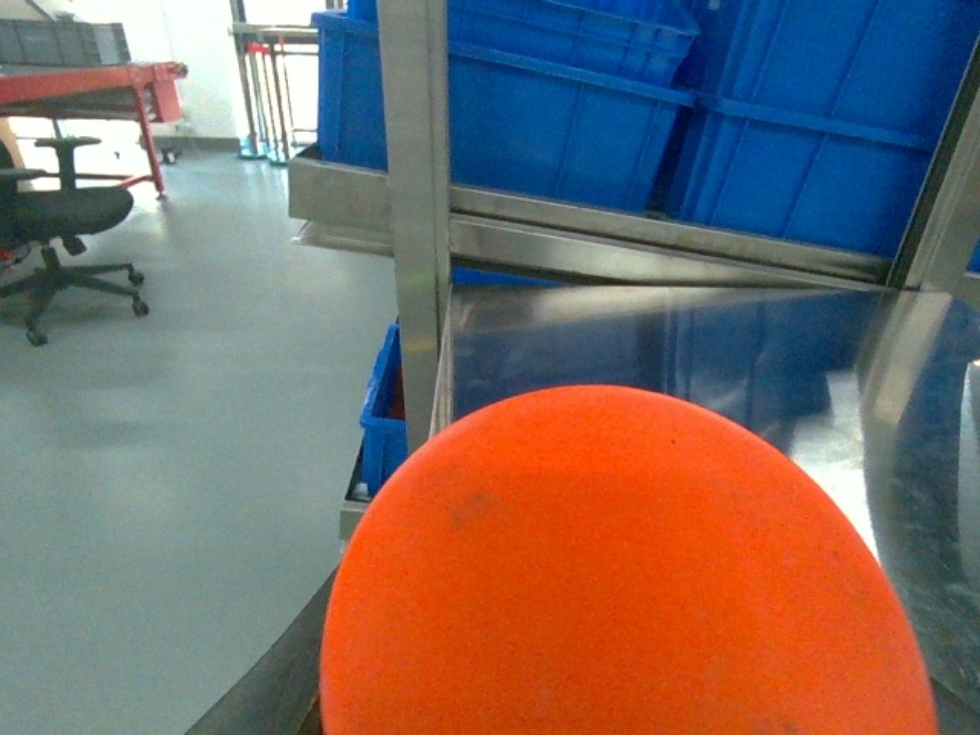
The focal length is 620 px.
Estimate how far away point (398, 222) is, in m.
0.693
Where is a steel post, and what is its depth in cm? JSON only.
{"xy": [417, 215], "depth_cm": 68.9}
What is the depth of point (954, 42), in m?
0.687
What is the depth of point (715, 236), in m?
0.775
